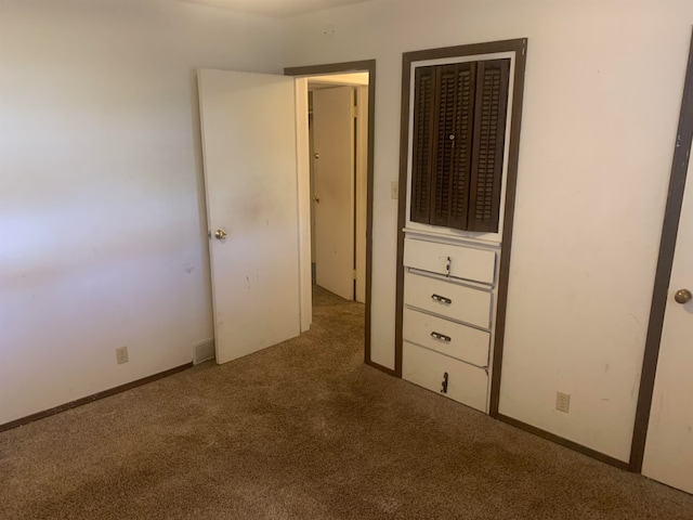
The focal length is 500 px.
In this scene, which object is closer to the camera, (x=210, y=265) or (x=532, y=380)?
(x=532, y=380)

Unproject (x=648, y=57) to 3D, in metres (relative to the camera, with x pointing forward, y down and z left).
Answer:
(2.05, -0.83, -1.25)

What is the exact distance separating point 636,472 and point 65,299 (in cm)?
311

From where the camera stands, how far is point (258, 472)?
2.38 meters

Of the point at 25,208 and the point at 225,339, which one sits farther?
the point at 225,339

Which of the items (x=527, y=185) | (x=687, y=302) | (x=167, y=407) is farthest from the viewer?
(x=167, y=407)

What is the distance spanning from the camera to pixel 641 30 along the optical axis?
2.05m

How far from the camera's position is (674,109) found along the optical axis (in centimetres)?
202

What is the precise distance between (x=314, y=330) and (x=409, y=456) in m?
1.70

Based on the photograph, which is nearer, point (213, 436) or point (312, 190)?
point (213, 436)

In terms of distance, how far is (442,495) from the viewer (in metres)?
2.22

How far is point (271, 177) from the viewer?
352 centimetres

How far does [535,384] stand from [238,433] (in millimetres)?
1615

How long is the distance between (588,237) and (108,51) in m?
2.71

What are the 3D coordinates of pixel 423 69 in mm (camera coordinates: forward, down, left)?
(2754, -1055, -430)

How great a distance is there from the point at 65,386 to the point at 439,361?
222 centimetres

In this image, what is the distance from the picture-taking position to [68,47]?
2607mm

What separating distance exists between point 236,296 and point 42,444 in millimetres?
1398

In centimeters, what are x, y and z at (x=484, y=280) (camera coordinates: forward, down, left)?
(272, 11, -76)

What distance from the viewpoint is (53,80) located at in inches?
102

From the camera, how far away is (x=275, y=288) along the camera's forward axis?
12.2 feet

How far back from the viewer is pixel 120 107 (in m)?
2.85

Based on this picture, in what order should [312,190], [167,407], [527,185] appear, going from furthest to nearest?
[312,190], [167,407], [527,185]
